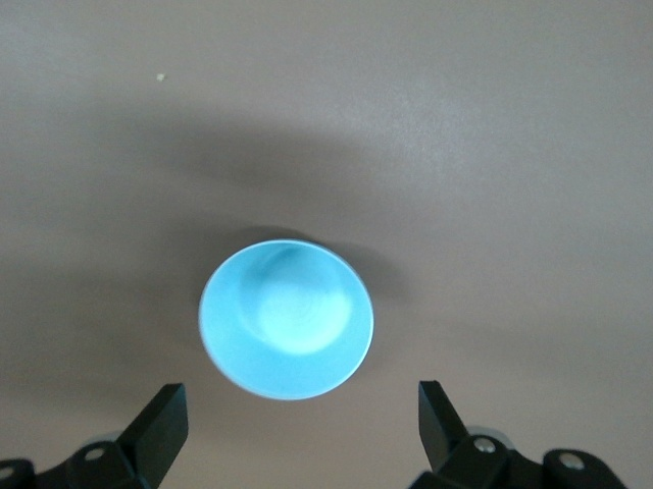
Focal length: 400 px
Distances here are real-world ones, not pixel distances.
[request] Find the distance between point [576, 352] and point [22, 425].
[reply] ~48.4 centimetres.
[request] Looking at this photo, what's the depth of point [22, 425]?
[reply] ~35.2 centimetres.
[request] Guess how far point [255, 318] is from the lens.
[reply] ~31.8 centimetres.
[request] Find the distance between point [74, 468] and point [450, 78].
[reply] ~28.5 centimetres.
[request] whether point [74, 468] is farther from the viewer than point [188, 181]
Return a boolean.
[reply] False
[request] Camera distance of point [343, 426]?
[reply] ~34.3 centimetres.
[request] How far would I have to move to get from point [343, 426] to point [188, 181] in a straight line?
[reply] ~24.2 centimetres.
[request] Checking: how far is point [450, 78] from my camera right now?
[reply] ~27.2 centimetres.
